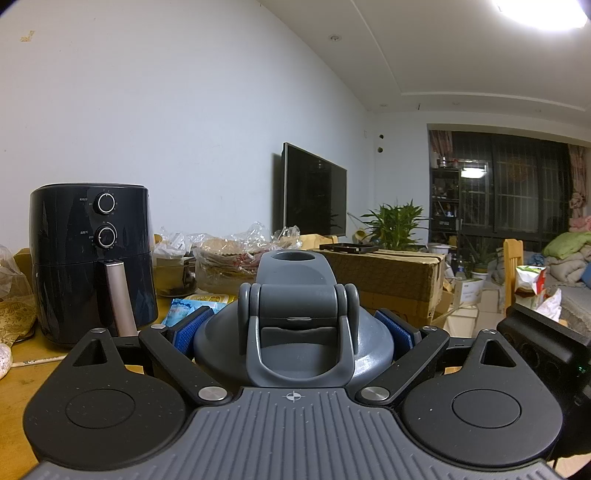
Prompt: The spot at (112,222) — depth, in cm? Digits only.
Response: 39.2

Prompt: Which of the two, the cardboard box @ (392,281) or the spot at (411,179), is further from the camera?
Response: spot at (411,179)

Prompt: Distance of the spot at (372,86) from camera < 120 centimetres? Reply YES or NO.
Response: NO

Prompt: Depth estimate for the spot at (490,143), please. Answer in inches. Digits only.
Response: 103.3

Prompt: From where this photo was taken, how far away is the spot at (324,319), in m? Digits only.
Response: 0.092

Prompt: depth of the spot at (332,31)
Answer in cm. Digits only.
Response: 153.5

